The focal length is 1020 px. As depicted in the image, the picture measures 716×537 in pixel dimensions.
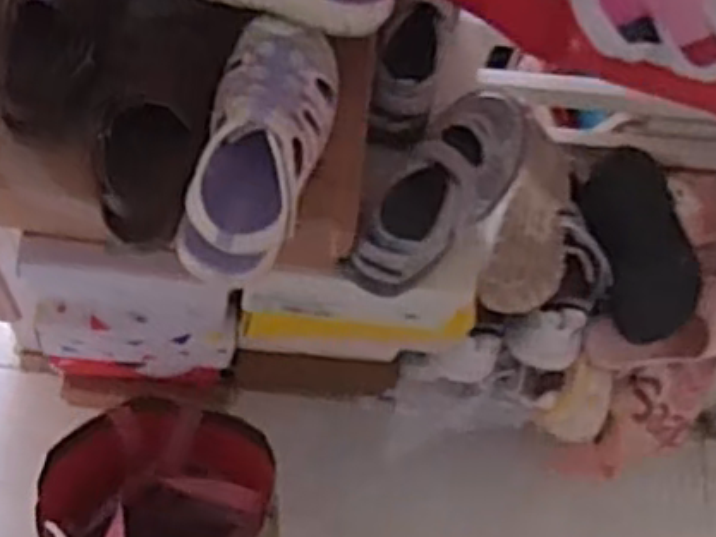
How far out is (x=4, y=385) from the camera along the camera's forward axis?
1.369 meters

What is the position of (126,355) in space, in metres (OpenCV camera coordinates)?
(-0.255, 0.097, 1.094)

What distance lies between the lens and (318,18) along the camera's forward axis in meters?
0.750

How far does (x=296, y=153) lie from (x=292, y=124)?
1.13 inches

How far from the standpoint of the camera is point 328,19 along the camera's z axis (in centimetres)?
74.8

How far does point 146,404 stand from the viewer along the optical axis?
1089mm

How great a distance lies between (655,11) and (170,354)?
1.975 ft

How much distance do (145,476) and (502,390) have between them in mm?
441

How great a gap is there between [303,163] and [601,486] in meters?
0.931

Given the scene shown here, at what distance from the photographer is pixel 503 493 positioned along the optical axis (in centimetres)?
143.9

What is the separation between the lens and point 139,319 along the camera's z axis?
1.034 meters

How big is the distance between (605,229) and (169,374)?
0.520 metres

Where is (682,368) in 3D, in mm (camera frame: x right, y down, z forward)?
(399, 127, 1323)

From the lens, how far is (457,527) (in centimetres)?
142.0

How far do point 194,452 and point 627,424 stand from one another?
21.30 inches

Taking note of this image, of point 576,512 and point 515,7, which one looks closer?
point 515,7

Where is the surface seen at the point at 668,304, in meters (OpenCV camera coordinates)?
(0.342, 0.042, 1.186)

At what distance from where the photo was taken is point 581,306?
1.114 meters

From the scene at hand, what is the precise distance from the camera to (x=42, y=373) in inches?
54.07
